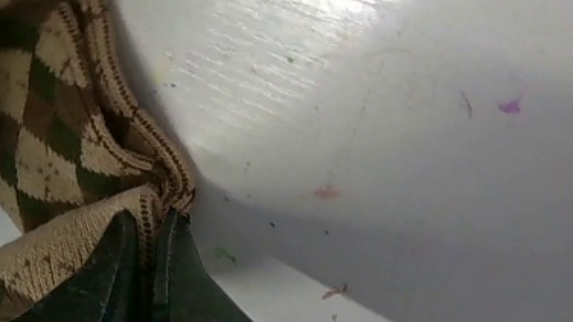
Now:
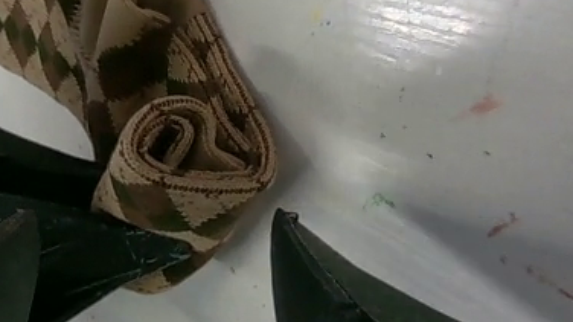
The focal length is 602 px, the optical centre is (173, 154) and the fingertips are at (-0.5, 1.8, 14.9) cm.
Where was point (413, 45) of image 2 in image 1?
[261, 125]
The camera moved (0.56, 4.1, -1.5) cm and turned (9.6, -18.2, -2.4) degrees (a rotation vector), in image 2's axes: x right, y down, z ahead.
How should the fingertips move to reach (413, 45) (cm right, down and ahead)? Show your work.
Match in image 1: (261, 125)
Lens distortion: small
Without the rotation = (261, 125) rotated by (-9.6, 18.2, 2.4) degrees = (474, 238)
Parallax in y = 238 − 45 = 193 px
Pixels from centre = 238 − 154 = 84 px
Depth = (focal length × move down − pixels from centre × move ahead) / parallax = (602 × 4.1 − 84 × (-1.5)) / 193 = (2468.2 − (-126)) / 193 = 2594.2 / 193 = 13.4 cm
Right of the camera = (x − centre x) × depth / focal length = (413 − 173) × 13.4 / 602 = 5.3 cm
Down from the camera = (y − centre y) × depth / focal length = (45 − 154) × 13.4 / 602 = -2.4 cm
Offset = (right, down, depth) − fingertips = (5.3, -2.4, 13.4) − (-0.5, 1.8, 14.9) = (5.8, -4.2, -1.5) cm
Between the fingers? no
